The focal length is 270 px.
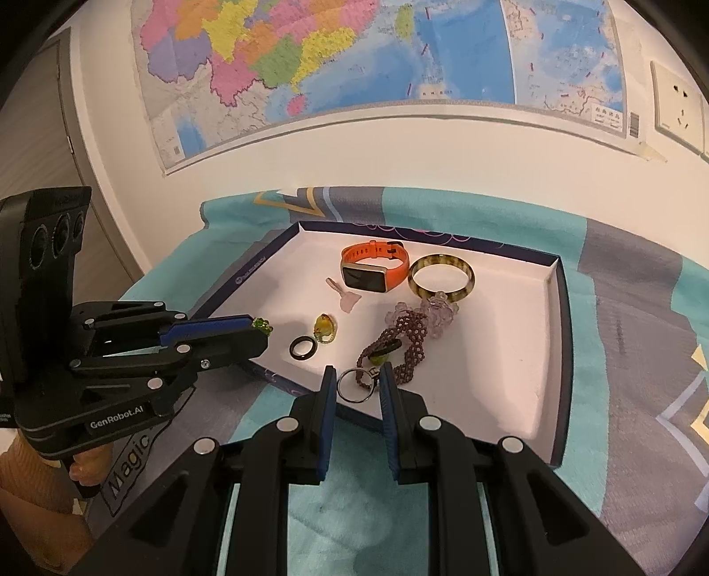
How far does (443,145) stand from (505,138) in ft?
0.242

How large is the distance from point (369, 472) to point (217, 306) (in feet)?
0.676

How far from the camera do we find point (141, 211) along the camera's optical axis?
30.62 inches

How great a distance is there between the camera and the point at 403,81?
8.80 inches

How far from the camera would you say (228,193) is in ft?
1.582

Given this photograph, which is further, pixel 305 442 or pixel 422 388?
pixel 422 388

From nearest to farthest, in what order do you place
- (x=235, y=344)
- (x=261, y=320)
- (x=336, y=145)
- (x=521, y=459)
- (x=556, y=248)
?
(x=521, y=459) → (x=235, y=344) → (x=261, y=320) → (x=556, y=248) → (x=336, y=145)

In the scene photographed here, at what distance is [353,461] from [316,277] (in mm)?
187

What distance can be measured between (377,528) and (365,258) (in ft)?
0.806

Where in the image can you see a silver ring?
(353, 386)

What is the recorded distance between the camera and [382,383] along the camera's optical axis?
0.110m

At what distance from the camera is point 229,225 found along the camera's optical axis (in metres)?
0.476

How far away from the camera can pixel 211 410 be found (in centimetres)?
18.6

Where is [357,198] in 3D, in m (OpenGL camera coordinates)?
(0.003, 0.144, -0.343)

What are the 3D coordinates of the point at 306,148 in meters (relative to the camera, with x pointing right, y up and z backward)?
(-0.071, 0.229, -0.342)

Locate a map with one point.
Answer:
[355, 67]

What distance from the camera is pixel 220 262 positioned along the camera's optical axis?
359 mm

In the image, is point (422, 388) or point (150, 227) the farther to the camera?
point (150, 227)

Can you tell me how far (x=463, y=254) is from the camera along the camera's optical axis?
246mm
